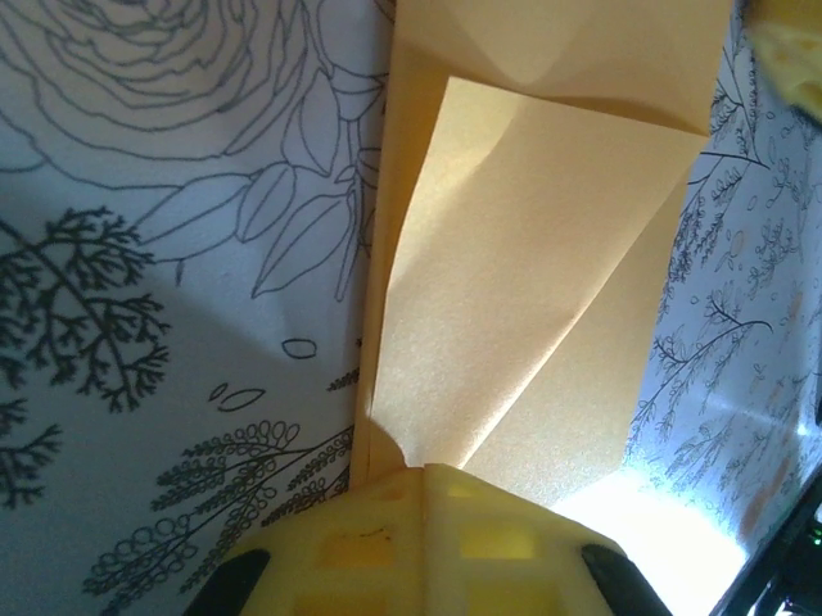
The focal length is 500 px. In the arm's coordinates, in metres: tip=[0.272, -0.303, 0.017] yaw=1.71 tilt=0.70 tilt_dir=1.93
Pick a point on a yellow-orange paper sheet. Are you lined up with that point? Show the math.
Yellow-orange paper sheet: at (546, 122)
Where the gripper would land, going straight down: (419, 487)
Error right in the image ≈ 0.026 m
Error up in the image ≈ 0.066 m
Image right, in the arm's axes = (cos(yaw), sin(yaw)) = (cos(1.71), sin(1.71)) = (-0.139, 0.990)
Image up, in the arm's axes = (-sin(yaw), cos(yaw)) = (-0.990, -0.139)
Move = error right · image right + error up · image up = 0.026 · (-0.139, 0.990) + 0.066 · (-0.990, -0.139) = (-0.069, 0.017) m
New position = tip + move = (0.272, -0.303) + (-0.069, 0.017) = (0.203, -0.286) m
Length of the move = √((-0.069)² + 0.017²) = 0.071 m
Lined up (within 0.02 m)? 0.071 ≥ 0.02, so no
